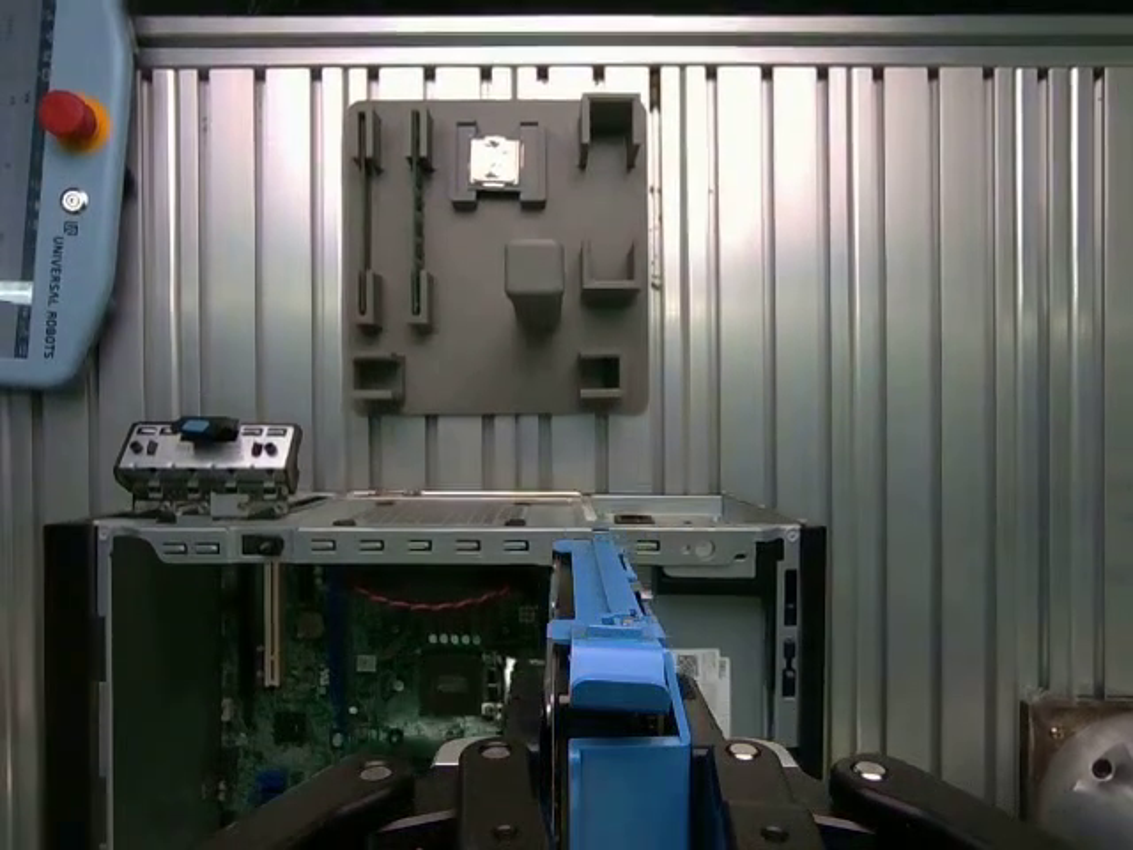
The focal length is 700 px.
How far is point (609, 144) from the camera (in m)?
0.487
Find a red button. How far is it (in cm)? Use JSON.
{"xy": [68, 115], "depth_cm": 43.4}
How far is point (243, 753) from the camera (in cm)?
47.3
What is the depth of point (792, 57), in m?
0.495
